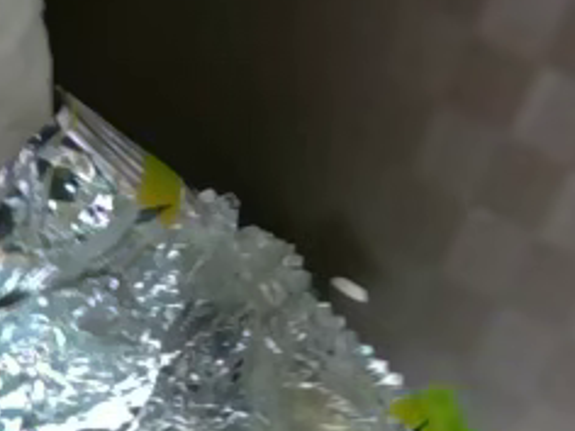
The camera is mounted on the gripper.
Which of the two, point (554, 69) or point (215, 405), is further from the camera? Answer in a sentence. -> Point (554, 69) is more distant.
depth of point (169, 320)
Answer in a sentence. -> It's 91 millimeters away.
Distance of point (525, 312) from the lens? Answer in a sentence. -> The camera is 139 millimeters from point (525, 312).
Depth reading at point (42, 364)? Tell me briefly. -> Maybe 90 millimeters.
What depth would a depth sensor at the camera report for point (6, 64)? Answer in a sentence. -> Point (6, 64) sits about 108 millimeters away.
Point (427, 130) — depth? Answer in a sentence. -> Its depth is about 136 millimeters.
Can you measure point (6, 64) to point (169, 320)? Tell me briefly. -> About 45 millimeters.
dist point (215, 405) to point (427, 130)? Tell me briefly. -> Just about 67 millimeters.
